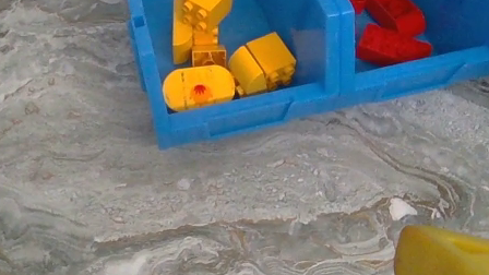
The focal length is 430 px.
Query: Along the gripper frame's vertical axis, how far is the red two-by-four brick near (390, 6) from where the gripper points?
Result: 3.9 centimeters down
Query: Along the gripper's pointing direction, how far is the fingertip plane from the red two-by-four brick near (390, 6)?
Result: 36.9 centimeters
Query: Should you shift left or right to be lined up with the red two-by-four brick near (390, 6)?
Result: right
